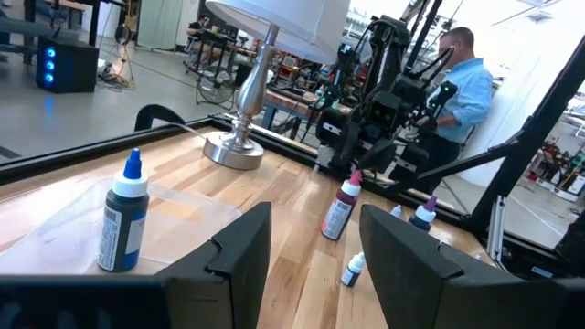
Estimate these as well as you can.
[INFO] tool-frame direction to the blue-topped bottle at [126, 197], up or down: down
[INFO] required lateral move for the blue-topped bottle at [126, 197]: left
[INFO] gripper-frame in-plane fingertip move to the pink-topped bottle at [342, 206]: right 6 cm; down 16 cm
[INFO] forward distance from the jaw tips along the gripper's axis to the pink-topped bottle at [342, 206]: 32 cm
